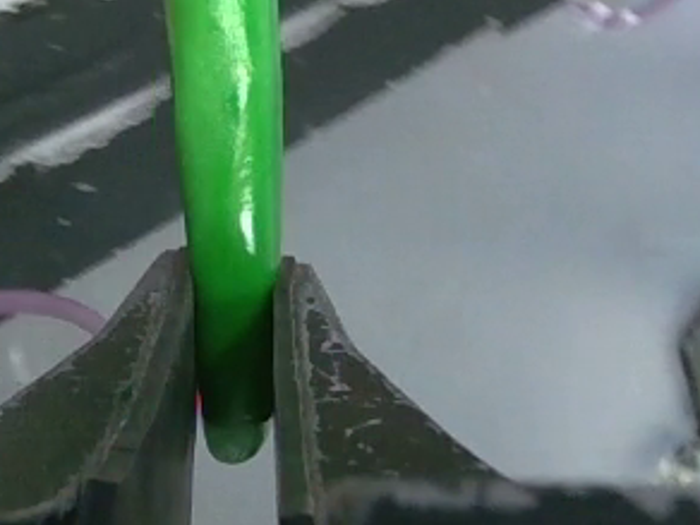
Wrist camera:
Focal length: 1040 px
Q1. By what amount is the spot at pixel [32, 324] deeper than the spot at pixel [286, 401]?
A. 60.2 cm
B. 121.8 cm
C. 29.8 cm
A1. C. 29.8 cm

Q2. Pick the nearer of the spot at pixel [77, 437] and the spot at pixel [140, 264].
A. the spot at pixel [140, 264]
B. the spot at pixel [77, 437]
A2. B. the spot at pixel [77, 437]

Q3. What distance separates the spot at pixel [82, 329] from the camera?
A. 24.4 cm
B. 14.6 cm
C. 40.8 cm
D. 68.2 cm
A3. C. 40.8 cm

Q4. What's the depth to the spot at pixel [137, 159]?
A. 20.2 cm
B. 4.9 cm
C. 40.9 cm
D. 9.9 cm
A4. C. 40.9 cm

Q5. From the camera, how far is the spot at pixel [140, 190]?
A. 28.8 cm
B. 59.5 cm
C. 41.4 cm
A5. C. 41.4 cm

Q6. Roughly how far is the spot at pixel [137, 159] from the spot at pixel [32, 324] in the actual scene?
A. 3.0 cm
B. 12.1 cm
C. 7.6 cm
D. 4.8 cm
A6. C. 7.6 cm

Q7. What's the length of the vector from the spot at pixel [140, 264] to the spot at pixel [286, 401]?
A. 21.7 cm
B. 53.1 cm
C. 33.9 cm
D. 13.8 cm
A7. C. 33.9 cm

